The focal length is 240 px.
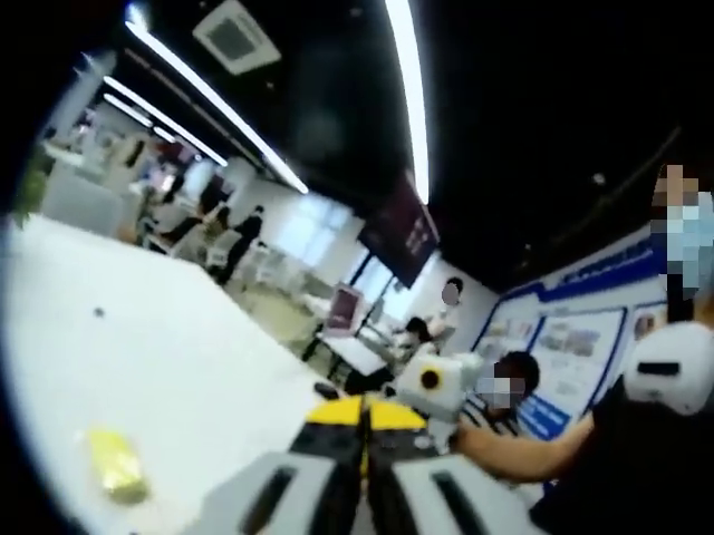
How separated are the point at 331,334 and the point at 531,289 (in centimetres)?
302.1

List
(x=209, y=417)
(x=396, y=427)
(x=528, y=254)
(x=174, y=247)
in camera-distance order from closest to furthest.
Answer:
1. (x=396, y=427)
2. (x=209, y=417)
3. (x=174, y=247)
4. (x=528, y=254)

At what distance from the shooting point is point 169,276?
70.7 cm

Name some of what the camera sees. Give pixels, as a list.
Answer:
- white table [167, 368]

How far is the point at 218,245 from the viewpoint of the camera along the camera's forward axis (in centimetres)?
250.6

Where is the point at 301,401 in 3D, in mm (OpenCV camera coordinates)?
(-185, 317, 595)

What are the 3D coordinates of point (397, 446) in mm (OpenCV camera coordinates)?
(10, 51, 64)

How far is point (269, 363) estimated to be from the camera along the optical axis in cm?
68.8

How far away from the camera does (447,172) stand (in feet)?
8.122

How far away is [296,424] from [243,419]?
0.462 feet

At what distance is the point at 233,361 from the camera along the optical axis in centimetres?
56.5

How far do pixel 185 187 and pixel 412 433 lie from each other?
5.885 meters

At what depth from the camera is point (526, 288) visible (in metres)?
2.962

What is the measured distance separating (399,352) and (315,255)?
3.381 metres

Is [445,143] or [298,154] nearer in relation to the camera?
[445,143]

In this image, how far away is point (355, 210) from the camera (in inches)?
189.26

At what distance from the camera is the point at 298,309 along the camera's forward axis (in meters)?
4.531
